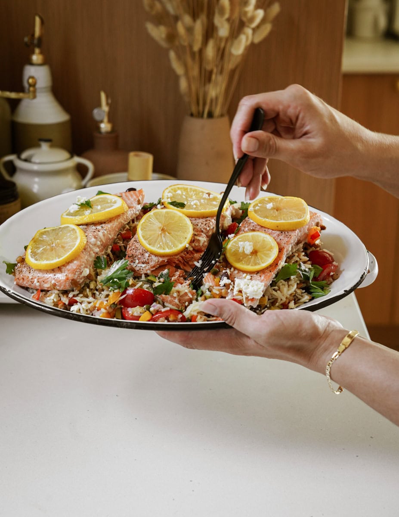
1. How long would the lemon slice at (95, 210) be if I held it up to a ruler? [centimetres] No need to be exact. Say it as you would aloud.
Seven centimetres.
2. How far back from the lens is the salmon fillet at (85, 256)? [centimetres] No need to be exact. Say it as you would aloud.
Eighty-one centimetres.
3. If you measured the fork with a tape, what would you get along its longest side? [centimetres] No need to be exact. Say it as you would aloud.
Eighteen centimetres.
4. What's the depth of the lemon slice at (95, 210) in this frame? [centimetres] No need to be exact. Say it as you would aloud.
Eighty-five centimetres.
